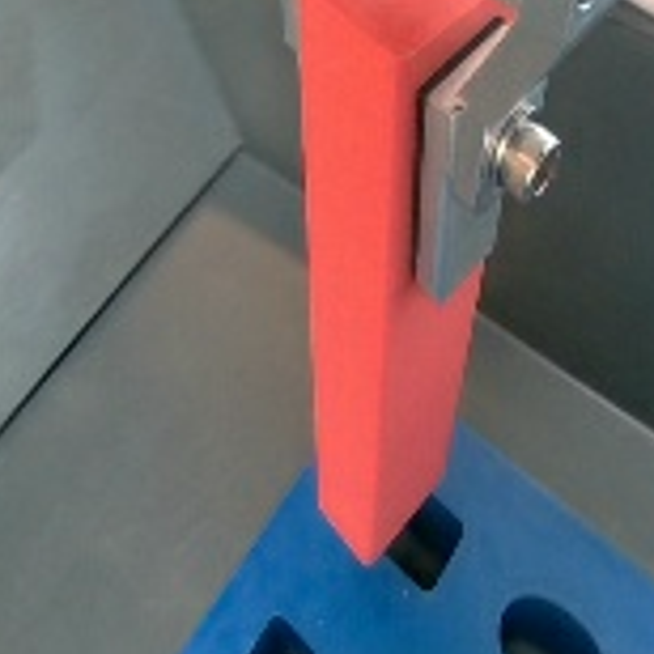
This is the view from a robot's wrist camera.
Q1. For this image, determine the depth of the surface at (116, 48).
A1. 42.4 cm.

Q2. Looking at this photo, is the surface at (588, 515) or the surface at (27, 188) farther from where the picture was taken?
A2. The surface at (27, 188).

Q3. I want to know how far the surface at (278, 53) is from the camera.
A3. 40.0 cm.

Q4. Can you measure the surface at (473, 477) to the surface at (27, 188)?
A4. 28.4 cm.

